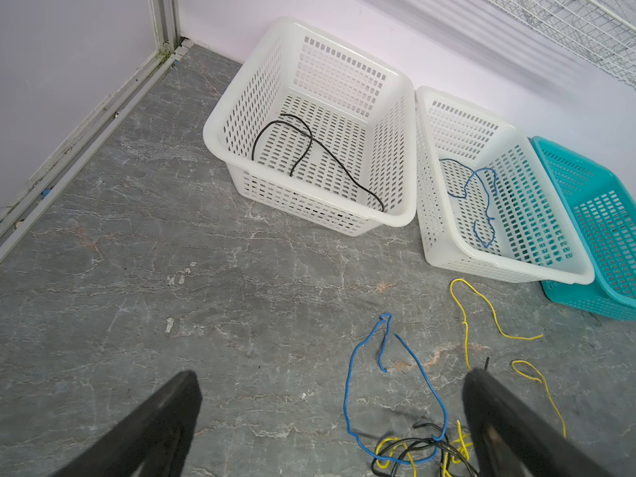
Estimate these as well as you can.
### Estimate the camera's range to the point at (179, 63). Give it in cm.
48.1 centimetres.

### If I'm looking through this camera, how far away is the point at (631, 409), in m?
0.431 metres.

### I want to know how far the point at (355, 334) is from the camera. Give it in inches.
13.7 inches.

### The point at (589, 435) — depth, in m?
0.384 metres.

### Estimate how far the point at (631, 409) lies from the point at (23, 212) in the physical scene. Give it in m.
0.937 metres.

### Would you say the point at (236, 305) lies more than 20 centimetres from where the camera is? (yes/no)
Yes.

